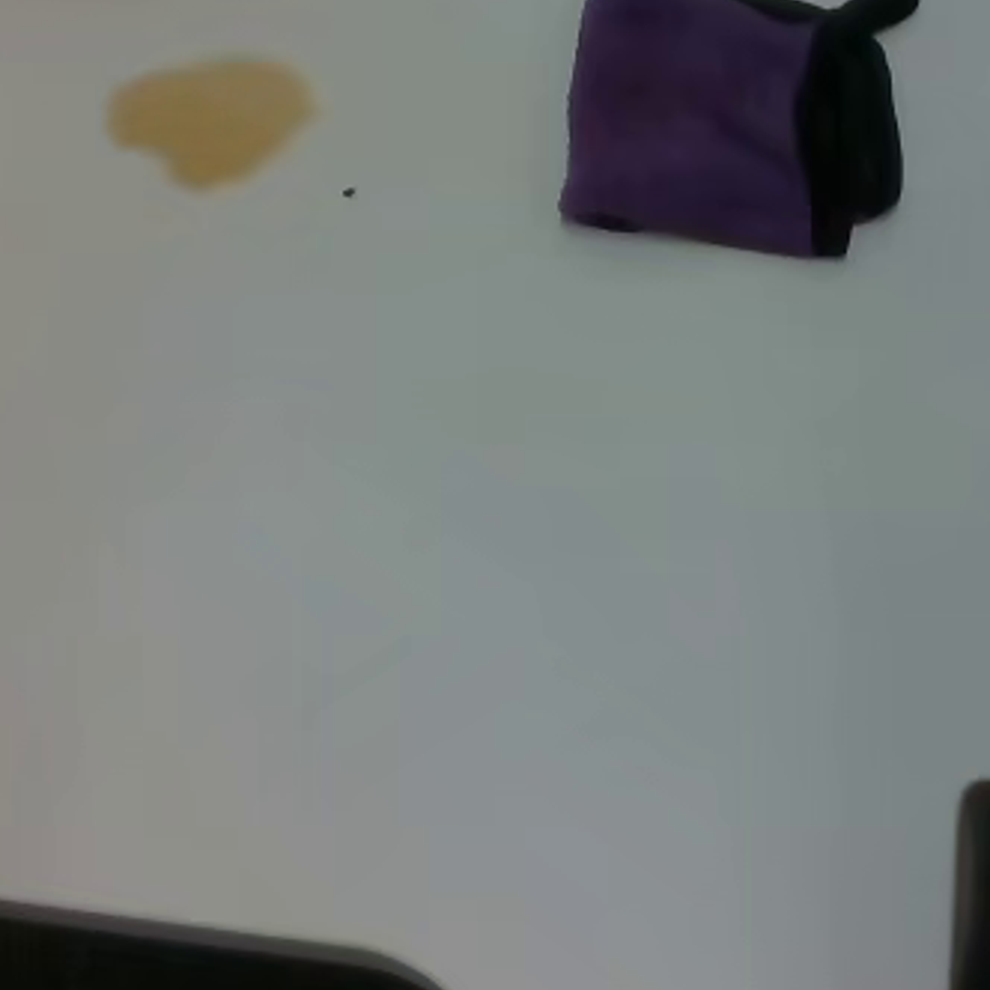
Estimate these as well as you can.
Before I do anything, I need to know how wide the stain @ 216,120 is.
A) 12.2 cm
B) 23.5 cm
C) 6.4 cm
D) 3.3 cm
C
